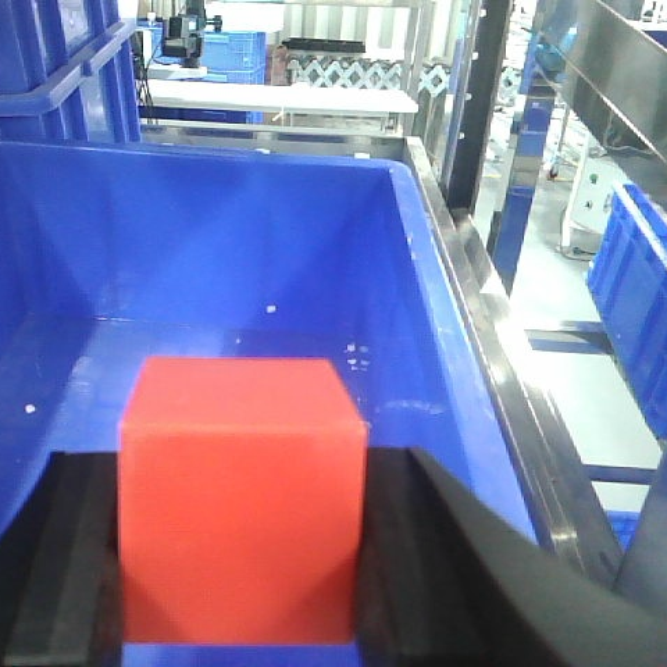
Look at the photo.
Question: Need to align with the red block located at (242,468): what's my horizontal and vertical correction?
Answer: 0.0 inches to the right, then 0.7 inches up.

